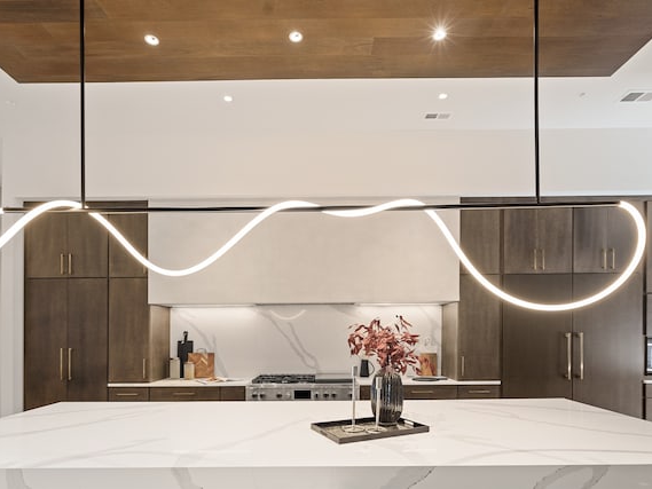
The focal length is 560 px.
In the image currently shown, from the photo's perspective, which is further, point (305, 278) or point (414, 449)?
point (305, 278)

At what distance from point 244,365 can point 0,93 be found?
9.28ft

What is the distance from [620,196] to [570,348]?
132 cm

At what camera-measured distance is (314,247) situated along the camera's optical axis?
15.0 feet

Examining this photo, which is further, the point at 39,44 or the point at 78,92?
the point at 78,92

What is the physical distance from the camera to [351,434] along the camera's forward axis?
6.81 ft

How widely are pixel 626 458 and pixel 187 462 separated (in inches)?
55.4

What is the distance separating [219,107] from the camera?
3899 mm

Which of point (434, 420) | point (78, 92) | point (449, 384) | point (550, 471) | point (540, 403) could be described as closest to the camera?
point (550, 471)

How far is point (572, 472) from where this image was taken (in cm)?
173

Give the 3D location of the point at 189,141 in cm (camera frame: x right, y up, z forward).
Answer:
(-112, 85, 456)

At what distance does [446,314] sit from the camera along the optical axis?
4831 mm

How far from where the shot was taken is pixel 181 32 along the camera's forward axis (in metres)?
2.49

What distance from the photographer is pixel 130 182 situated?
454cm

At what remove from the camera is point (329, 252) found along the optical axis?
4.56 meters

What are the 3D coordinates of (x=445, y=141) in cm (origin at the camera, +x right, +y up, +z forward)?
(98, 85, 457)

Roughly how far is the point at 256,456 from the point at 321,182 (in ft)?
9.74

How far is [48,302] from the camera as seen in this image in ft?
14.9

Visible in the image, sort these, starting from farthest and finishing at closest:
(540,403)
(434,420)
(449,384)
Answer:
(449,384), (540,403), (434,420)

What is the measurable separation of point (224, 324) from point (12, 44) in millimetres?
2997

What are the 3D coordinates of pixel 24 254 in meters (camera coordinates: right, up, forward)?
(-2.46, -0.08, 4.55)

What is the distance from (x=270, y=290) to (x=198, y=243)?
27.8 inches

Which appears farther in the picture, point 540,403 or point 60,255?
point 60,255
